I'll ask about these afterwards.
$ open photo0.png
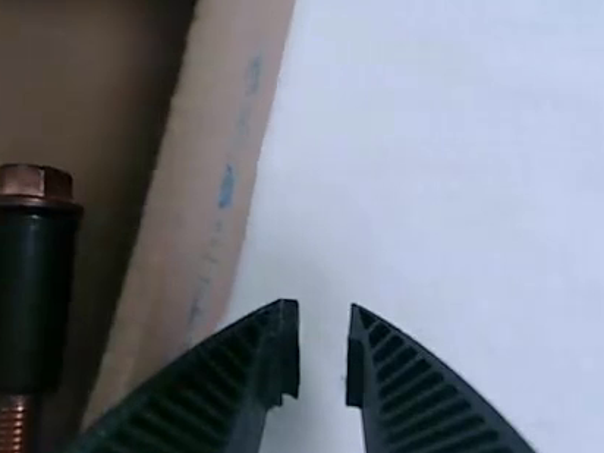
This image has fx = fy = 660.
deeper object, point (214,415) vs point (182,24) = Point (182,24)
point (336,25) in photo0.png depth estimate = 20.7cm
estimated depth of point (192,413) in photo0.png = 10.2cm
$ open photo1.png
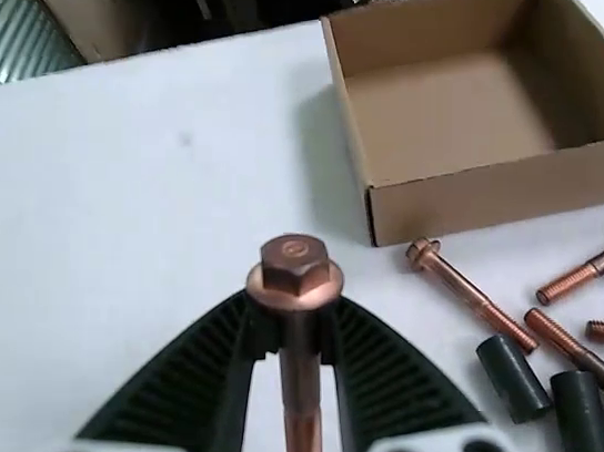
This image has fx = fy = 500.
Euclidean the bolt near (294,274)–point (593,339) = 18.3cm
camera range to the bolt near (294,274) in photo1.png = 11.7cm
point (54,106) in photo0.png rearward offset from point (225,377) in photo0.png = 9.7cm
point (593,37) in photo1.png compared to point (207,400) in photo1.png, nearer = Point (207,400) in photo1.png
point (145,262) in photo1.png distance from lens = 30.9cm
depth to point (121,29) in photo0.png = 20.9cm
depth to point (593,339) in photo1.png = 23.0cm
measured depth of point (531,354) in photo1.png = 23.3cm
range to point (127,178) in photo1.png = 35.7cm
